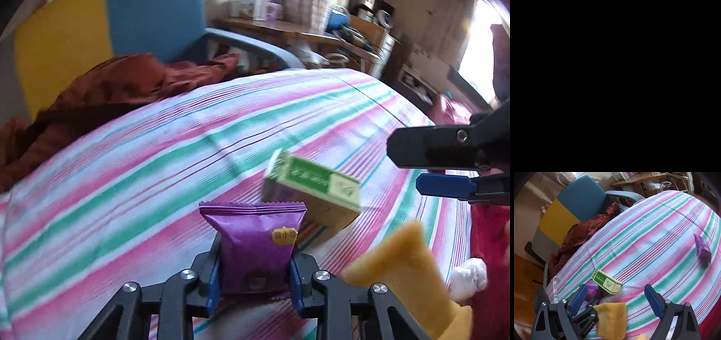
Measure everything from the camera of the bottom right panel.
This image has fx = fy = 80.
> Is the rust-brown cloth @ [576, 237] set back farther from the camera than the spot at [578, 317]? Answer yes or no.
Yes
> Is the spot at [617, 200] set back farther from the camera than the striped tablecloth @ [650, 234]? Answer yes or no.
Yes
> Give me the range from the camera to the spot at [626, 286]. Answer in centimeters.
Approx. 17.3 centimeters
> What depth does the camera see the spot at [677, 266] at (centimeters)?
Approx. 13.0 centimeters
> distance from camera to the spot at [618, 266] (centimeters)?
Approx. 20.2 centimeters
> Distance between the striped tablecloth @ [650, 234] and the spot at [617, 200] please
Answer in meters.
Approx. 1.045 meters
